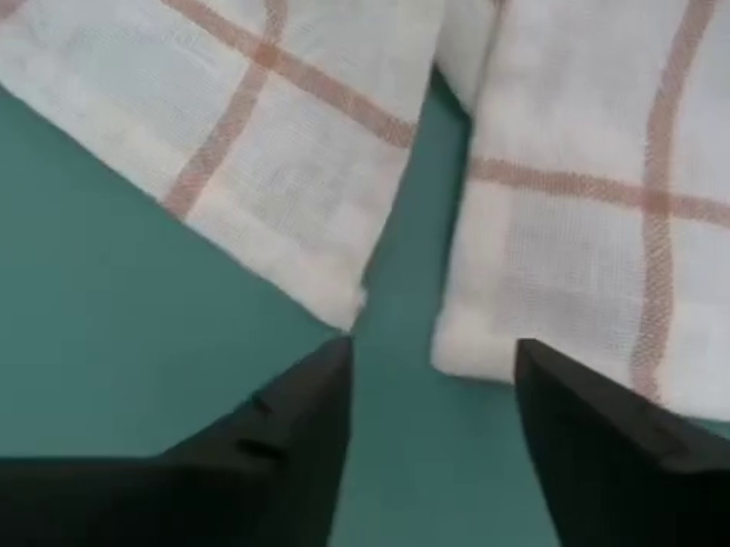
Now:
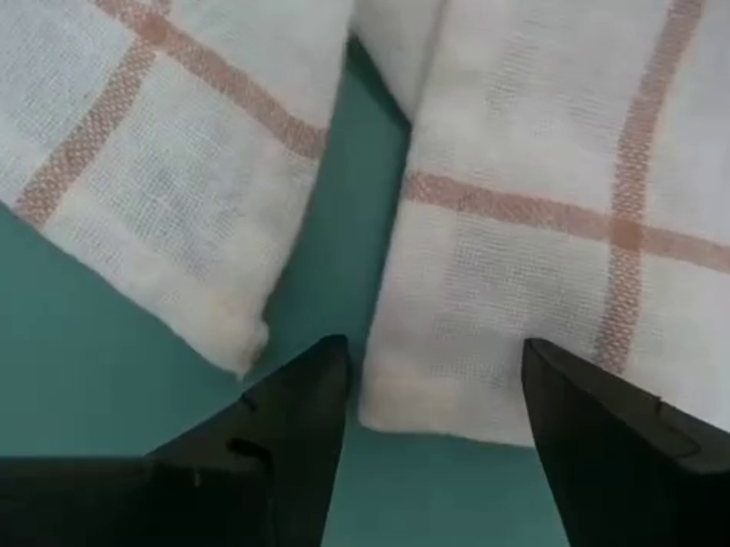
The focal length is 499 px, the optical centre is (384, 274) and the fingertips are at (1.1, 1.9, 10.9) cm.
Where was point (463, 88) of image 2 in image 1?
[514, 87]
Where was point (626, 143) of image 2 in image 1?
[652, 127]
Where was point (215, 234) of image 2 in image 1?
[322, 217]
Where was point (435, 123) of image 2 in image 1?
[493, 117]
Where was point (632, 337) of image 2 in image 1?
[666, 286]
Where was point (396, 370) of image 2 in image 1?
[465, 323]
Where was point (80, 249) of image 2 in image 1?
[215, 233]
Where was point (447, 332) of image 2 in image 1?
[510, 288]
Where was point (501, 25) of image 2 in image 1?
[544, 33]
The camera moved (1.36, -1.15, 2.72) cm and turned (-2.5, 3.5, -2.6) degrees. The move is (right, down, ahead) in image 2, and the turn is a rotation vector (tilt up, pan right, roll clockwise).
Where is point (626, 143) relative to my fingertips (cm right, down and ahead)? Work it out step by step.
Same point in image 1: (652, 127)
Lens distortion: small, but the point shifts too little to triangulate reliably
Depth by eye ≈ 11.7 cm
Right of the camera = (x - centre x) * depth / focal length = (626 - 384) * 11.7 / 499 = 5.7 cm
Down from the camera = (y - centre y) * depth / focal length = (143 - 274) * 11.7 / 499 = -3.1 cm
Offset = (right, down, depth) - fingertips = (5.7, -3.1, 11.7) - (1.1, 1.9, 10.9) = (4.6, -5.0, 0.8) cm
If I closed now, would that point be between the fingertips? no
